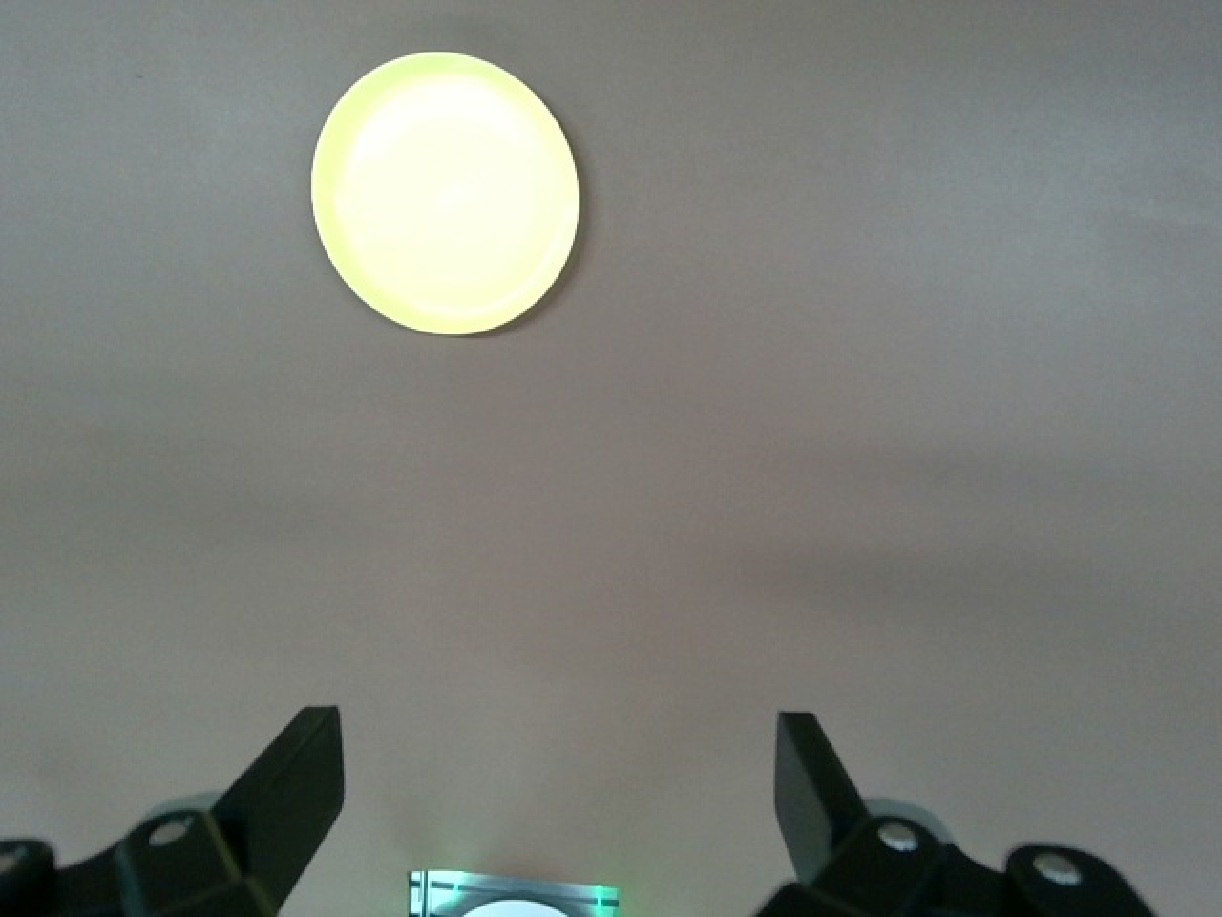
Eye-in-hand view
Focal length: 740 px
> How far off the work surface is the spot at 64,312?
It's 0 millimeters up.
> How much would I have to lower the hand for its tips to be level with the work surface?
The tips are 406 millimeters up.
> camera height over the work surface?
It's 550 millimeters up.
